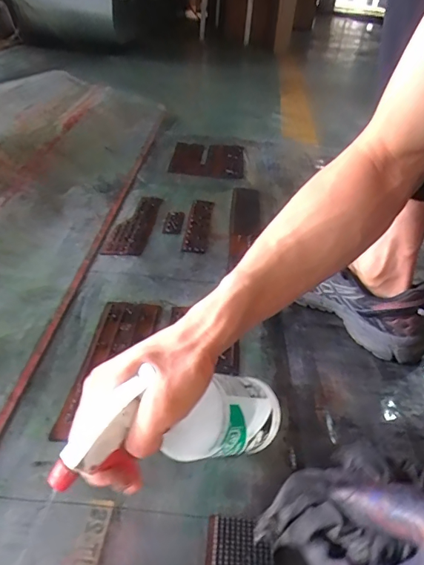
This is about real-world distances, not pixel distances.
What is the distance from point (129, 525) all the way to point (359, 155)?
38.0 cm

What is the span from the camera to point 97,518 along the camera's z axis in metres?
0.39

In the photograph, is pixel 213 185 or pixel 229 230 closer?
pixel 229 230

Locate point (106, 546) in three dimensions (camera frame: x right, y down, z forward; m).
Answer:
(-0.088, 0.220, 0.377)

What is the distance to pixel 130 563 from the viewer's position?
370 mm

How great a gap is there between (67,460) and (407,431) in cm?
38.4

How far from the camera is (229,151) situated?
1.29 meters

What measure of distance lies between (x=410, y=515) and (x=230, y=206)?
76.4 cm

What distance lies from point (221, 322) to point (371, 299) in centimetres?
33.0

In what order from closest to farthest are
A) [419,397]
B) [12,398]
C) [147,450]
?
1. [147,450]
2. [12,398]
3. [419,397]

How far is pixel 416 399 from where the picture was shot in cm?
55.6

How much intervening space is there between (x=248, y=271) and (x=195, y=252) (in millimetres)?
446

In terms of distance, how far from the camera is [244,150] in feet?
4.29

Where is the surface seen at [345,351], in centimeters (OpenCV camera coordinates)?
(18.0, 9.4, 61.1)

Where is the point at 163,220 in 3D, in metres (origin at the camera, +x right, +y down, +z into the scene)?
(-0.096, -0.123, 0.896)

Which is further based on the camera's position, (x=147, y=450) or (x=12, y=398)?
(x=12, y=398)

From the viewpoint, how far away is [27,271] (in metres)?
0.70

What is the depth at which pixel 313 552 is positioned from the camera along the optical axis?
30.2cm

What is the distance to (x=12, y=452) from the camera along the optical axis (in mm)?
443

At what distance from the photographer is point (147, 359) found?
31.0 cm

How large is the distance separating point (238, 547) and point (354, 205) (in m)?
0.31

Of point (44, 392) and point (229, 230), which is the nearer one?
point (44, 392)

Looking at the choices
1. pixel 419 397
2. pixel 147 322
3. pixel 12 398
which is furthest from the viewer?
pixel 147 322
